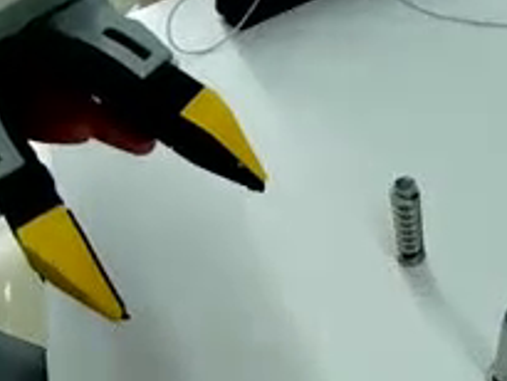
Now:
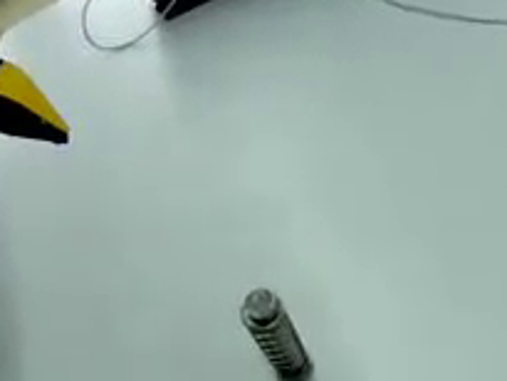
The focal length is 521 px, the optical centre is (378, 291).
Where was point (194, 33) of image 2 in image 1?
[264, 42]
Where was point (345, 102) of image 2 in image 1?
[411, 87]
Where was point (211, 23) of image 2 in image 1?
[278, 34]
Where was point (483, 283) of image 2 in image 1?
out of view
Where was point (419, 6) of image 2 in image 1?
[455, 17]
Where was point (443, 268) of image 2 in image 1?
out of view
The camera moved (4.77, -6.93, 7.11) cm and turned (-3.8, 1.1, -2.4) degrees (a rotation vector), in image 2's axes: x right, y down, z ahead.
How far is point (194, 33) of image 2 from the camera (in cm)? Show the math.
Same point in image 1: (264, 42)
Lens distortion: too large to triangulate
Estimated depth ~ 38.4 cm
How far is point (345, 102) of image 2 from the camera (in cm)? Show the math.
Same point in image 1: (411, 87)
Lens distortion: too large to triangulate
Estimated depth ~ 31.3 cm
